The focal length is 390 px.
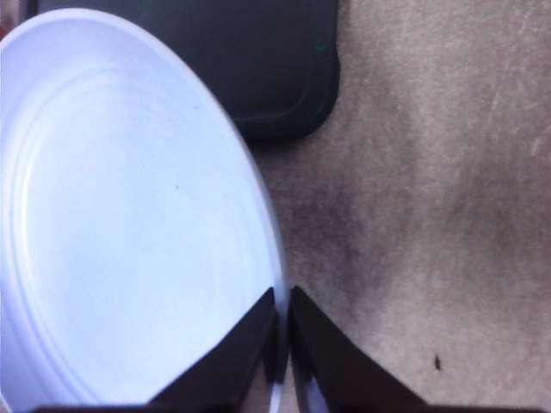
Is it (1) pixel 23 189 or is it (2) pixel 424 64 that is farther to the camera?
(1) pixel 23 189

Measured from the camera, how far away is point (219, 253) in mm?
142

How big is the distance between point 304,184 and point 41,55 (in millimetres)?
118

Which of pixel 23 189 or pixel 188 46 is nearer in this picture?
pixel 23 189

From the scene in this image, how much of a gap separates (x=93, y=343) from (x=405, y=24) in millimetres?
201

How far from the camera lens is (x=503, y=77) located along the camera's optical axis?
0.145 m

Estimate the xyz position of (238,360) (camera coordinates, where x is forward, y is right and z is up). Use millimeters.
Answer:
(78, -9, -31)

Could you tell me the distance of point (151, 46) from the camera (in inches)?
4.86

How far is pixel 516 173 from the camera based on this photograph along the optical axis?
0.141m

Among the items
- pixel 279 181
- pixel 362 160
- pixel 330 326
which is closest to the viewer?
pixel 330 326

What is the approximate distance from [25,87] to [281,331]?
0.148m

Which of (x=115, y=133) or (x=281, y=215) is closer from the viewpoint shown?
(x=115, y=133)

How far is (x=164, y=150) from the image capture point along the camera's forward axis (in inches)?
5.77

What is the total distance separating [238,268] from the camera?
0.137m

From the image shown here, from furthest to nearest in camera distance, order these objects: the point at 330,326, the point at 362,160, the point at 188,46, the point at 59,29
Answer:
the point at 188,46
the point at 362,160
the point at 59,29
the point at 330,326

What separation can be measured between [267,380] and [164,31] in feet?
0.683

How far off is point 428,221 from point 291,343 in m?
0.080

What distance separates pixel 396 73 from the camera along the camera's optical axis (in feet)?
0.539

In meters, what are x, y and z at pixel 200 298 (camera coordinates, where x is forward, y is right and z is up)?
(0.150, -0.032, -0.036)

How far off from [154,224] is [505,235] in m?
0.134

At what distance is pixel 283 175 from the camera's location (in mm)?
189

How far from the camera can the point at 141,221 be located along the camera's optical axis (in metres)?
0.162

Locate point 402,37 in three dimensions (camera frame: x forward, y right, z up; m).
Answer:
(0.164, 0.050, 0.070)
